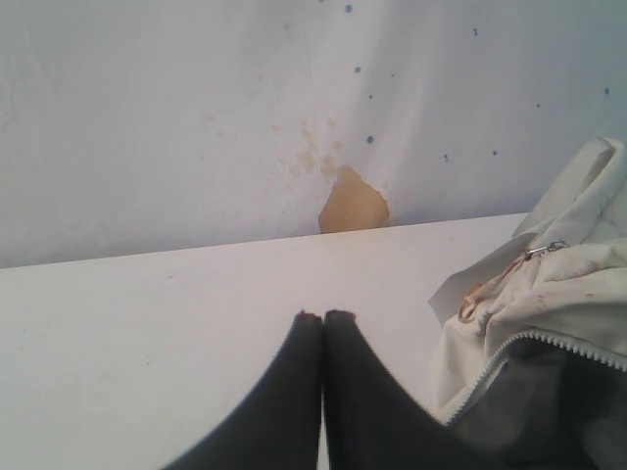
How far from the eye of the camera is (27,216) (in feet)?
2.706

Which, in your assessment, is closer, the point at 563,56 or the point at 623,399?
the point at 623,399

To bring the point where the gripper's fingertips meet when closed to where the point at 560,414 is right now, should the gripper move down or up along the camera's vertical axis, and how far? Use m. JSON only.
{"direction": "down", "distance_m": 0.085}

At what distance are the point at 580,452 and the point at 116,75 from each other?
71.7 centimetres

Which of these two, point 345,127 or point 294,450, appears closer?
point 294,450

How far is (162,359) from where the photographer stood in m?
0.514

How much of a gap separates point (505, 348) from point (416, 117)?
18.84 inches

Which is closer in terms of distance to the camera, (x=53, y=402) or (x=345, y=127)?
(x=53, y=402)

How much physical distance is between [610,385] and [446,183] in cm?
51.3

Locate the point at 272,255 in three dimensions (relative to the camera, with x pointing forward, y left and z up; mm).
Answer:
(721, 58, -62)

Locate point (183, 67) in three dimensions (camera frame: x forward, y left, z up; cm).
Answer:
(71.5, 18.9, 21.6)

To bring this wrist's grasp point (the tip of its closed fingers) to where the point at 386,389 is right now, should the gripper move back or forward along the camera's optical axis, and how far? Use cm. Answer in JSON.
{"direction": "back", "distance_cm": 3.9}

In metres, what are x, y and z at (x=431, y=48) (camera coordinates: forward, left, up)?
(0.687, -0.170, 0.234)

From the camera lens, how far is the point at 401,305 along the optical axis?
549mm

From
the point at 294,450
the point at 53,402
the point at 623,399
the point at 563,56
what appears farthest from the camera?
the point at 563,56

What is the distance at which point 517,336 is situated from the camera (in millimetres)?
297

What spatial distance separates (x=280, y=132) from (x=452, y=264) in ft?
1.059

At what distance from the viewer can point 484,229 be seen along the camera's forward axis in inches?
27.92

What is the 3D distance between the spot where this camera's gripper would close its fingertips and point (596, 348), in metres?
0.216

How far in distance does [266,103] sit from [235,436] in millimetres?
693

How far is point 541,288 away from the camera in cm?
27.4

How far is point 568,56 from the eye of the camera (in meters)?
0.682

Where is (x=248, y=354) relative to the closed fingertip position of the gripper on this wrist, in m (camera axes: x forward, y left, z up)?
(0.382, 0.067, -0.115)

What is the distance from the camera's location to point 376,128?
28.95 inches

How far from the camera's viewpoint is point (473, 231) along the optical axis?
0.707 meters

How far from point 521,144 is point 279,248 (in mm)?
400

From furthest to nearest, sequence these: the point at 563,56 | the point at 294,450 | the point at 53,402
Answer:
the point at 563,56
the point at 53,402
the point at 294,450
